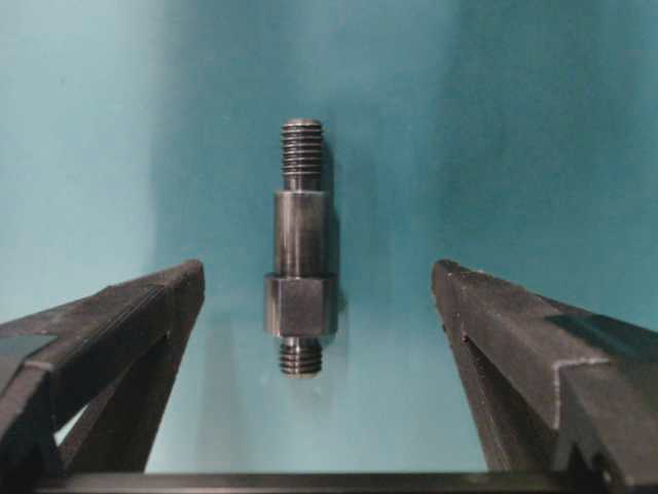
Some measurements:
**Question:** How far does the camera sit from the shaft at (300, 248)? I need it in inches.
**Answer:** approximately 6.6 in

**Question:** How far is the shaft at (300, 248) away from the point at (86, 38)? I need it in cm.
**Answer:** approximately 8.0 cm

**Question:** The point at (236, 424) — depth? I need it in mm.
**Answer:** approximately 189 mm

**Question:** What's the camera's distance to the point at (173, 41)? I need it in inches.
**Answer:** approximately 7.0 in

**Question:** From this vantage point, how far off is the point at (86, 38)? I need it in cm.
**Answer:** approximately 17.7 cm

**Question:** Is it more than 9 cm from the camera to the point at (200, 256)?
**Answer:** yes

